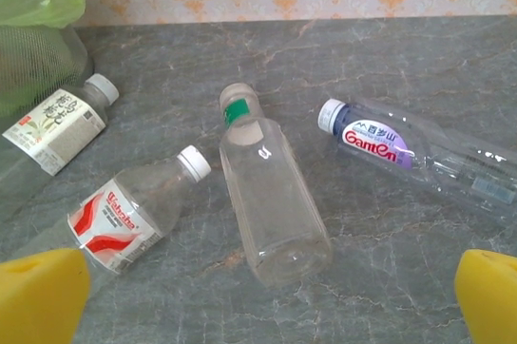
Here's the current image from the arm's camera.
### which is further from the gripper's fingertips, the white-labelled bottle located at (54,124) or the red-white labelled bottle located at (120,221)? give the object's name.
the white-labelled bottle

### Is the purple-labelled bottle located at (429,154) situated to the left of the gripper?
no

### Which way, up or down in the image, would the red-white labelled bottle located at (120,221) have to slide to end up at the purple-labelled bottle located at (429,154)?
up

